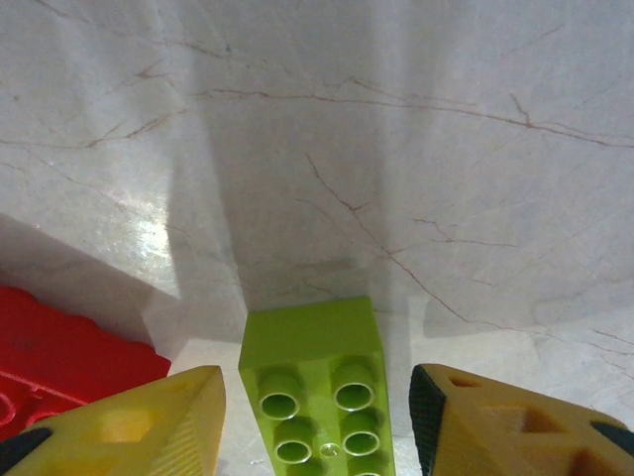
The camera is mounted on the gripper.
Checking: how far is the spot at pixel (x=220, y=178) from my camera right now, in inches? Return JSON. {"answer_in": 3.3}
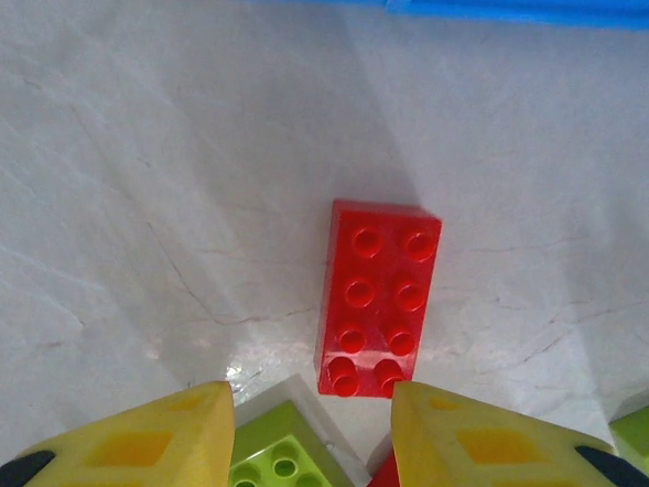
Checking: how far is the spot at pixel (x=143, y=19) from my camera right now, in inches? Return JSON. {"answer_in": 4.9}
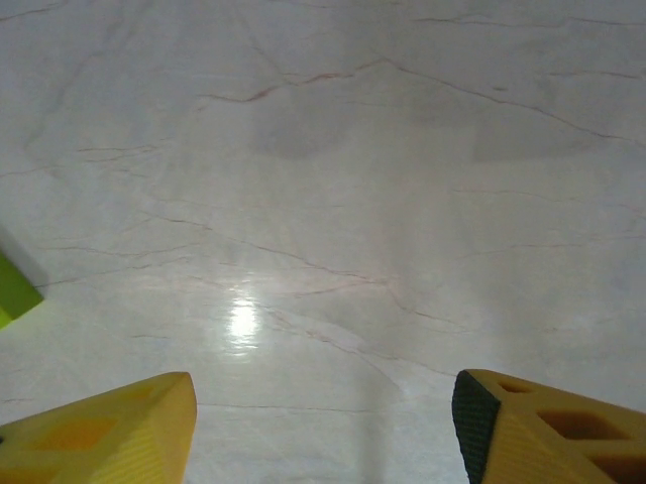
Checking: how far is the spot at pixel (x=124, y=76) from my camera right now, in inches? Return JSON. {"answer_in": 5.7}
